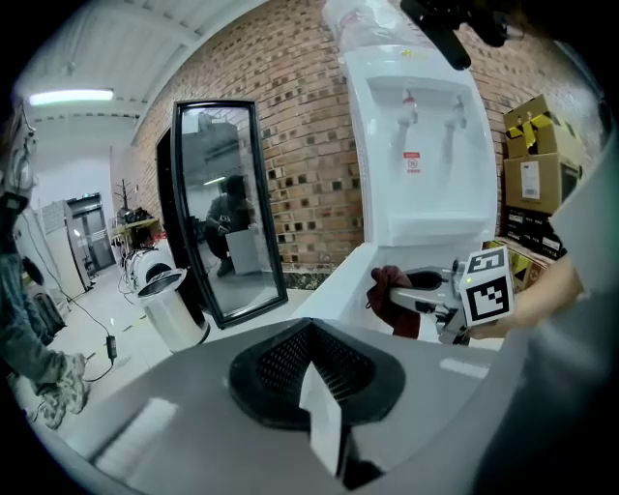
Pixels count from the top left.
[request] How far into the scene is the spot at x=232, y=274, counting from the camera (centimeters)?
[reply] Close to 61.6 cm.
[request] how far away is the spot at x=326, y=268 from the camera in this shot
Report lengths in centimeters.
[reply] I'd estimate 80.4 cm.
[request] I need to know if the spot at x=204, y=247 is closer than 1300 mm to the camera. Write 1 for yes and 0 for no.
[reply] 1
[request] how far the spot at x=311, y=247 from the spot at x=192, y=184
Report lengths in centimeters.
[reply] Just about 63.5 cm.
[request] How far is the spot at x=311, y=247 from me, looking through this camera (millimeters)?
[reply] The depth is 797 mm.
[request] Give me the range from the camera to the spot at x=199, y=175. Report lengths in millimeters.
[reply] 471 mm.
